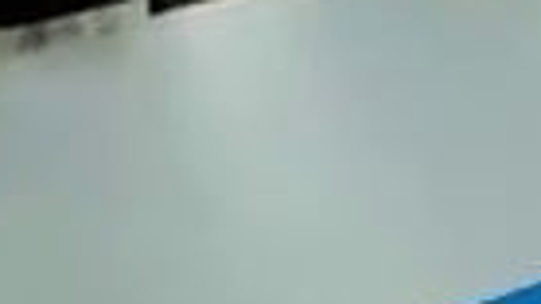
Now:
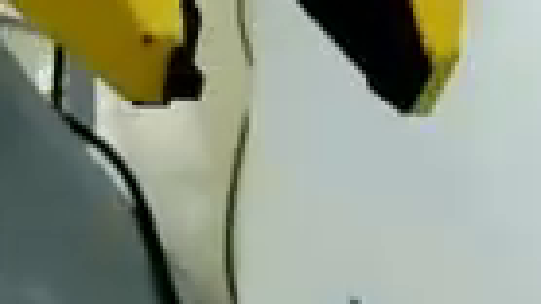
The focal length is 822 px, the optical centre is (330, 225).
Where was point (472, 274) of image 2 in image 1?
out of view
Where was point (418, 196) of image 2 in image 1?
out of view
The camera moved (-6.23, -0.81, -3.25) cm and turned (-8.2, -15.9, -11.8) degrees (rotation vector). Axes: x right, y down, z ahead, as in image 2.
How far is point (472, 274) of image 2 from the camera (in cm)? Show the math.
Match in image 1: out of view, so can't triangulate
Estimated depth ~ 29.6 cm
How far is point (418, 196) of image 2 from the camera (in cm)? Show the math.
Match in image 1: out of view, so can't triangulate
Estimated depth ~ 34.1 cm
